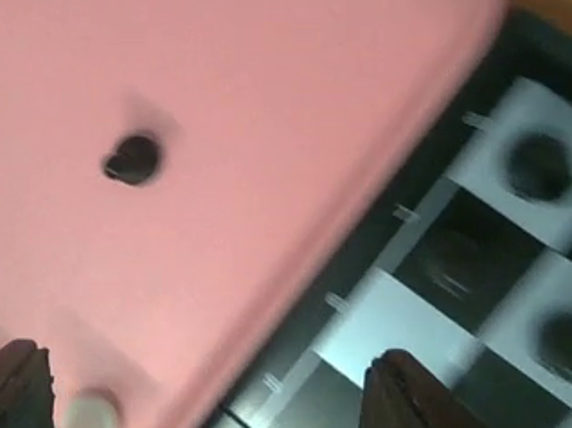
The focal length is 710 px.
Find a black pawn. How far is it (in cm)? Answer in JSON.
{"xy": [567, 335], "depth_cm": 18.2}
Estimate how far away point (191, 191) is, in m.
0.22
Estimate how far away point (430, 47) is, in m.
0.20
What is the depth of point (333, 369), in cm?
20.1
